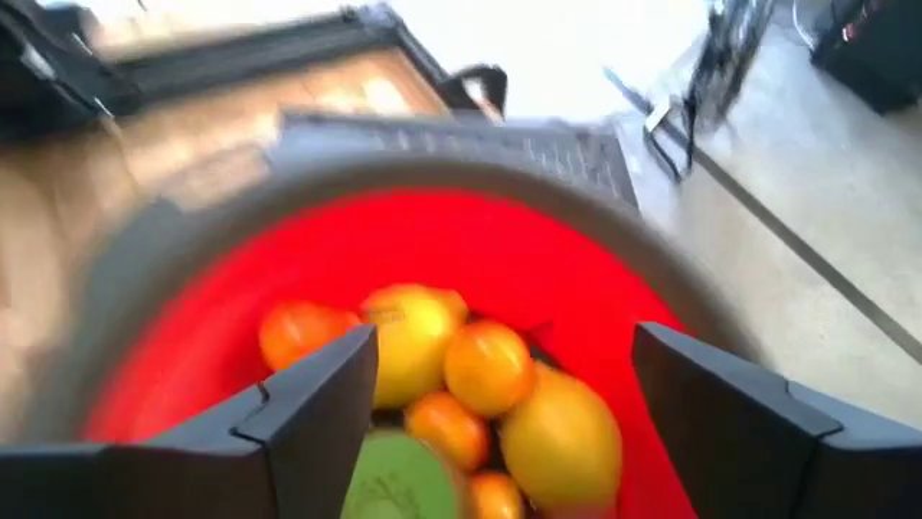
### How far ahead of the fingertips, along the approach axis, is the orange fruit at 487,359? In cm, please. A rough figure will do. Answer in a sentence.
Moving straight along its axis, the tool tip reaches the level of the orange fruit at 487,359 after 4 cm.

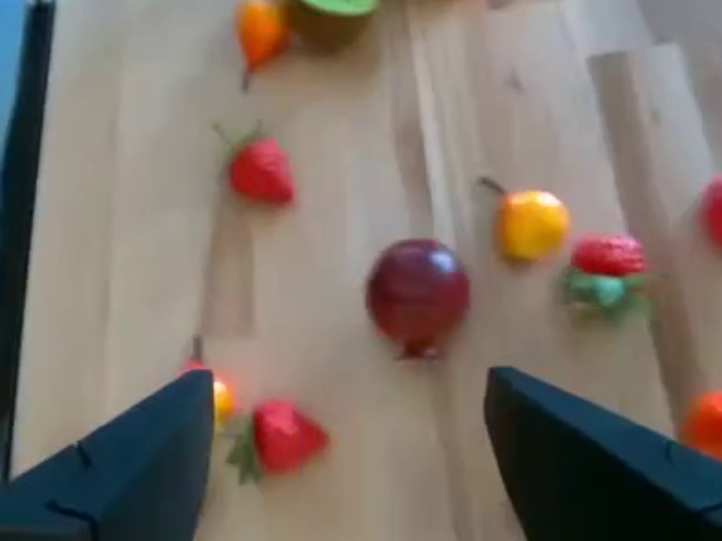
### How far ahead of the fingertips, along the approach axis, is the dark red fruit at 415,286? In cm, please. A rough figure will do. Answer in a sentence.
Moving straight along its axis, the tool tip reaches the level of the dark red fruit at 415,286 after 14 cm.

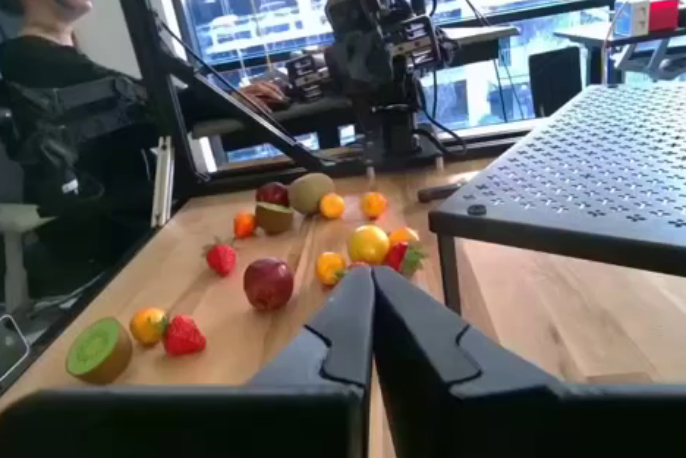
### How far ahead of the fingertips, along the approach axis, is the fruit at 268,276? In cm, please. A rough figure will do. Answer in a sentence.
Moving straight along its axis, the tool tip reaches the level of the fruit at 268,276 after 28 cm.

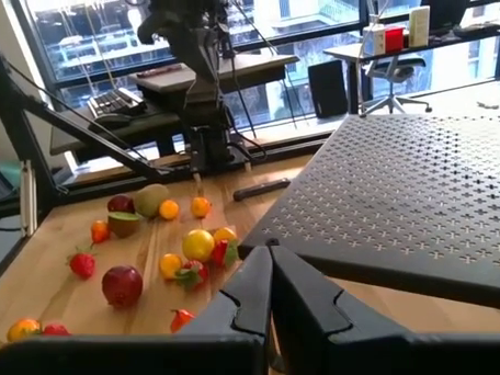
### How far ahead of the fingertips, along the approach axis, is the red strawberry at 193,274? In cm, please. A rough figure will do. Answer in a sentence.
Moving straight along its axis, the tool tip reaches the level of the red strawberry at 193,274 after 27 cm.

